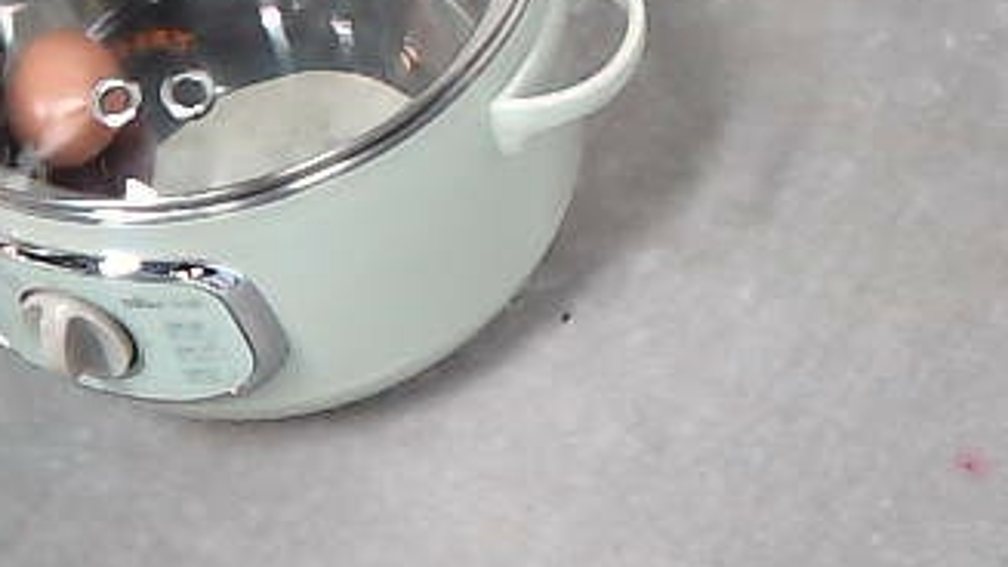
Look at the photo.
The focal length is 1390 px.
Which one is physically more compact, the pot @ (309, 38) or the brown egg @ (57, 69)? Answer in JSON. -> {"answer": "brown egg"}
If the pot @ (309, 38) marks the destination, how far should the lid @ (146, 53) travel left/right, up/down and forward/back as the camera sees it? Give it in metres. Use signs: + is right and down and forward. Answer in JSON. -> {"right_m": 0.061, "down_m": -0.012, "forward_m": 0.022}
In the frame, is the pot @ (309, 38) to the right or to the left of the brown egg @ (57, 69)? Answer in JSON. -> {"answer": "right"}
